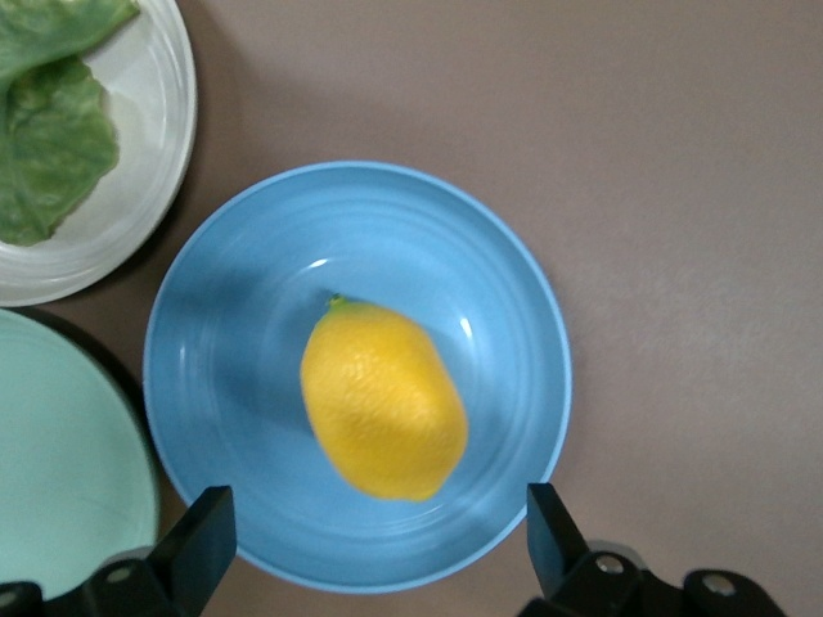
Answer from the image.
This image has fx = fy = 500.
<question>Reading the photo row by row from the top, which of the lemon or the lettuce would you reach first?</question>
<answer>the lettuce</answer>
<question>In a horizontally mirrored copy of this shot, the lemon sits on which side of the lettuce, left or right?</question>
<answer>left</answer>
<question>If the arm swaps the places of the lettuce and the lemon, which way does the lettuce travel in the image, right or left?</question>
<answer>right</answer>
